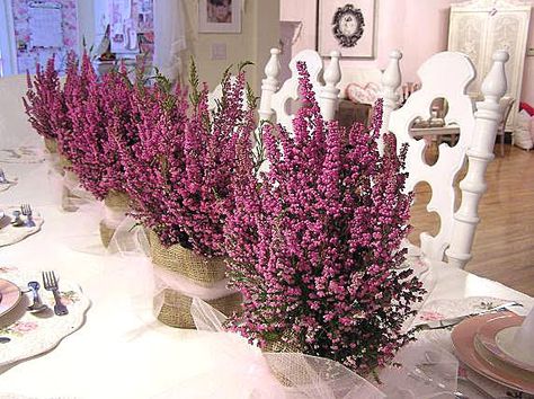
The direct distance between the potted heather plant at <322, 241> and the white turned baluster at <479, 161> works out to 30.8 inches.
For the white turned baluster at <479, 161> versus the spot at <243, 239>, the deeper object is the white turned baluster at <479, 161>.
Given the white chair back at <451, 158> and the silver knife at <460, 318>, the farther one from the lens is the white chair back.
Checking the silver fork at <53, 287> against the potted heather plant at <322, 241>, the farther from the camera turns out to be the silver fork.
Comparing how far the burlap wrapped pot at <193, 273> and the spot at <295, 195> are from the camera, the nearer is the spot at <295, 195>.
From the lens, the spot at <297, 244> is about 38.6 inches away.
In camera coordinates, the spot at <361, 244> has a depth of 38.5 inches.
